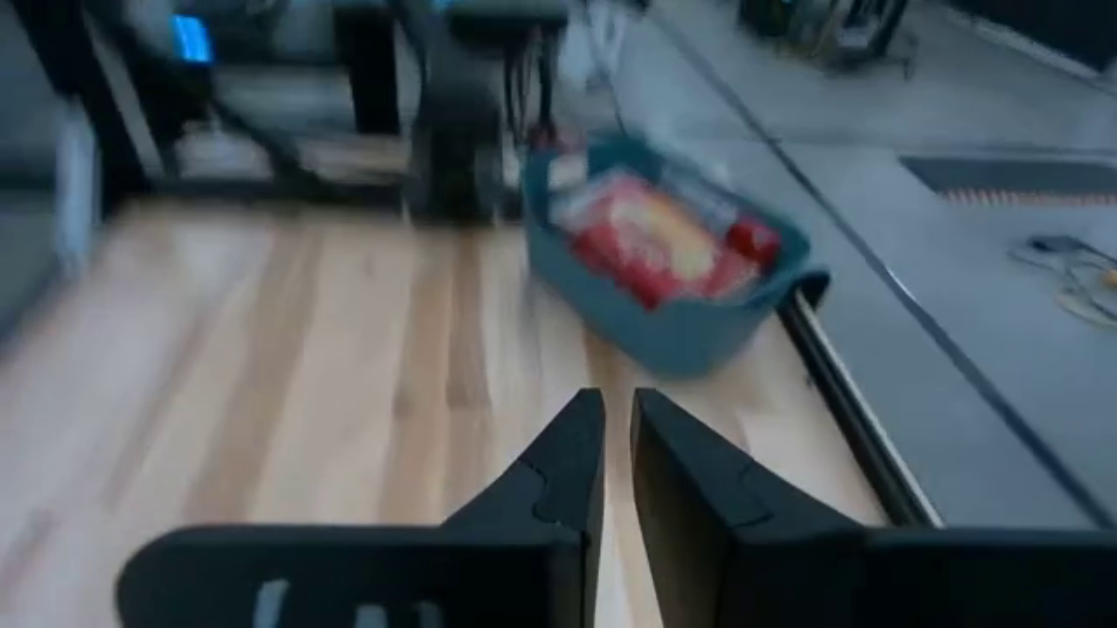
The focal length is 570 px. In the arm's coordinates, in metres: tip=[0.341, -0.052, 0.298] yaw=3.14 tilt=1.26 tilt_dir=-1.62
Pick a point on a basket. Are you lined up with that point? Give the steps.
Basket: at (681, 332)
Spot straight below the gripper: below the image
Gap right in the image ≈ 0.122 m
Gap up in the image ≈ 0.312 m
Image right, in the arm's axes = (cos(yaw), sin(yaw)) = (cos(3.14), sin(3.14)) = (-1.000, 0.002)
Image up, in the arm's axes = (-sin(yaw), cos(yaw)) = (-0.002, -1.000)
Move = gap right * image right + gap up * image up = 0.122 * (-1.000, 0.002) + 0.312 * (-0.002, -1.000) = (-0.123, -0.312) m
New position = tip + move = (0.341, -0.052) + (-0.123, -0.312) = (0.218, -0.364) m
Distance to move = sqrt((-0.123)^2 + (-0.312)^2) = 0.335 m
Lined up (within 0.02 m)? 0.335 >= 0.02, so no
